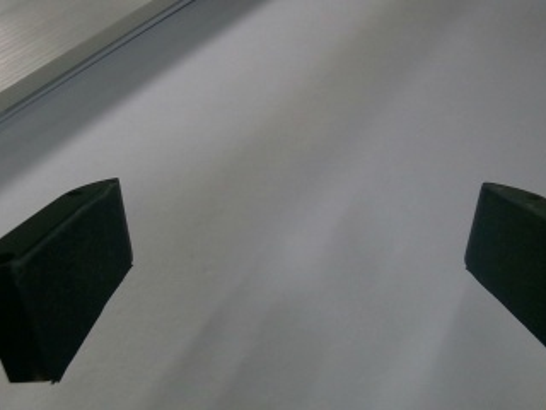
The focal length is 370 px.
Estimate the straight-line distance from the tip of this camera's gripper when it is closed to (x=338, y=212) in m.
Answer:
0.055

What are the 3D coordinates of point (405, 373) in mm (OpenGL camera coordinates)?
(46, -58, -127)

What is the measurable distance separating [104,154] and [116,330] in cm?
8.9

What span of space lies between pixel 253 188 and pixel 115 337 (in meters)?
0.082

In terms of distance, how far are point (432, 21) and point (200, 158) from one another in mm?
181

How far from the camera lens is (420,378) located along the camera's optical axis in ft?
0.414

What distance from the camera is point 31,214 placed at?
0.165 metres

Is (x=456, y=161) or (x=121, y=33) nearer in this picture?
(x=456, y=161)

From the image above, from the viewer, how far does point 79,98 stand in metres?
0.205

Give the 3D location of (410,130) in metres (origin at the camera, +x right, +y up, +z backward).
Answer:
(0.070, 0.038, -0.189)

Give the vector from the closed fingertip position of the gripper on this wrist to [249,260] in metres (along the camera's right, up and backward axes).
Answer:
(-0.019, -0.021, -0.039)

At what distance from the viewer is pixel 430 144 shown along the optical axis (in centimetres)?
18.4

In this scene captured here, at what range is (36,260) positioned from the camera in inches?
2.61

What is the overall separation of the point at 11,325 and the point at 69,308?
1.1 cm

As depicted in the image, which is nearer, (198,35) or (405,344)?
(405,344)

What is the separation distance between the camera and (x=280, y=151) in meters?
0.183

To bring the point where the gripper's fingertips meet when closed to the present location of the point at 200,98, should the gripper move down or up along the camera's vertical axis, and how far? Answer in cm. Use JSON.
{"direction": "up", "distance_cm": 6.1}

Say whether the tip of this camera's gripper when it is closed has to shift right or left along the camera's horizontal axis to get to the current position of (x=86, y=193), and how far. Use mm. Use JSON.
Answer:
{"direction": "left", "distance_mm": 54}

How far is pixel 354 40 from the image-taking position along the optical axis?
0.760 feet

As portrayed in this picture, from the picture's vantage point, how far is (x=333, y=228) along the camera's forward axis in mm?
159

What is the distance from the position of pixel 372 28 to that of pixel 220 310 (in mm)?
201

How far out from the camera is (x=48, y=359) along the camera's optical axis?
2.69 inches

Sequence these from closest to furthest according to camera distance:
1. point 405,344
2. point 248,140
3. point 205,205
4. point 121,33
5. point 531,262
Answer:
point 531,262, point 405,344, point 205,205, point 248,140, point 121,33

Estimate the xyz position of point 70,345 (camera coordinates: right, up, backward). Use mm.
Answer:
(-41, -29, -75)

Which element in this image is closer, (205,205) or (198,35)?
(205,205)

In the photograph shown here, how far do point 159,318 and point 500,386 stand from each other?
12.2 cm

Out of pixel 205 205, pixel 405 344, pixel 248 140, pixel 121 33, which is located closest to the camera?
pixel 405 344
